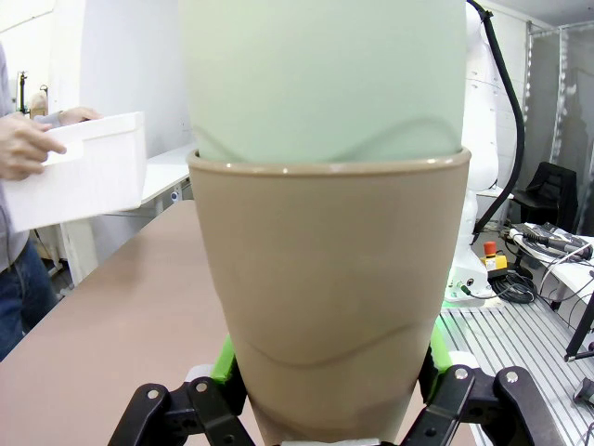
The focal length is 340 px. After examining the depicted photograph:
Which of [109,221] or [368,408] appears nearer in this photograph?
[368,408]

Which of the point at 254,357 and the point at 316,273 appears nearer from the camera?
the point at 316,273

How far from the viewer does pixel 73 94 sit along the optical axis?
1.469 metres

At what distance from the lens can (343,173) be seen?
6.1 cm

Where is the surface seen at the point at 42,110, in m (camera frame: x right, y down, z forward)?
(-1.911, -0.884, 1.878)

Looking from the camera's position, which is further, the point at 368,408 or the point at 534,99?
the point at 534,99

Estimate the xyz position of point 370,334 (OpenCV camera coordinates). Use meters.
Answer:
(0.018, 0.026, 0.079)

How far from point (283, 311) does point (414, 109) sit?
5.3 centimetres

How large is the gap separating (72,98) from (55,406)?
1.811 m

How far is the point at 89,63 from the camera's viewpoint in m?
1.489

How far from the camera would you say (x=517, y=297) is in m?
0.793

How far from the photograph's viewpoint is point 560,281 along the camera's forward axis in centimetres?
73.8

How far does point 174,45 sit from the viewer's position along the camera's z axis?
8.466 feet

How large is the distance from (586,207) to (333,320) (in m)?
3.349

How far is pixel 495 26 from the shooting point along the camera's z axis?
2.823 m

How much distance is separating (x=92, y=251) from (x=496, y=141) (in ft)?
6.995

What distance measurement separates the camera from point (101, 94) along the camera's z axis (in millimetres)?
1685

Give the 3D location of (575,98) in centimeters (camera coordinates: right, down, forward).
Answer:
(268.7, -126.3, 226.6)

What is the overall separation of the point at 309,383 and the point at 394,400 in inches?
1.33

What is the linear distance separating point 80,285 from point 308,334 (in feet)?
1.923

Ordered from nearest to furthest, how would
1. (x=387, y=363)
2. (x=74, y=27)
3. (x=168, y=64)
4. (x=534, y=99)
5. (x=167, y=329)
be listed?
(x=387, y=363) → (x=167, y=329) → (x=74, y=27) → (x=168, y=64) → (x=534, y=99)

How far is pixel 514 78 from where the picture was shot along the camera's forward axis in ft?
9.999

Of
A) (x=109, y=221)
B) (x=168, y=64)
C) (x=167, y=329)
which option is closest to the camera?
(x=167, y=329)
